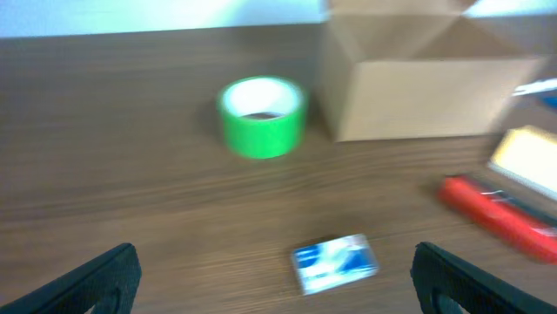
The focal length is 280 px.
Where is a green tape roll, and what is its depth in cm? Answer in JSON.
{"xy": [264, 100], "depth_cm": 35.3}
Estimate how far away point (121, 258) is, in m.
0.086
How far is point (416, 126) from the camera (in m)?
0.325
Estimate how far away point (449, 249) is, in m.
0.243
